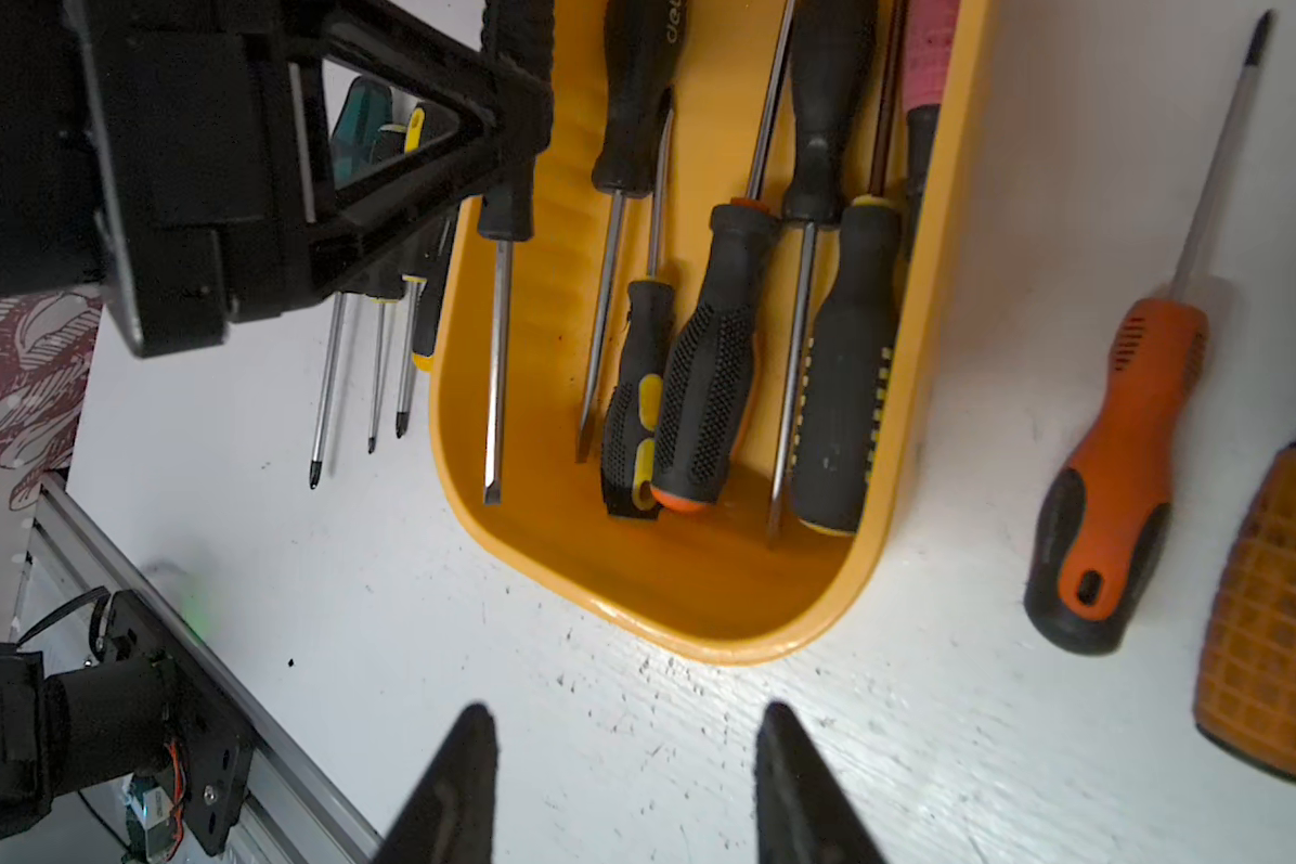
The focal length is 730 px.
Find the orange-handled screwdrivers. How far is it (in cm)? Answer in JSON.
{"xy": [1116, 456], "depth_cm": 17.7}
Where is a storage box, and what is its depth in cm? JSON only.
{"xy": [695, 630], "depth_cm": 19.0}
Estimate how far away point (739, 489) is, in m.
0.25
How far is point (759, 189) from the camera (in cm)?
25.5
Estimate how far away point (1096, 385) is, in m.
0.20
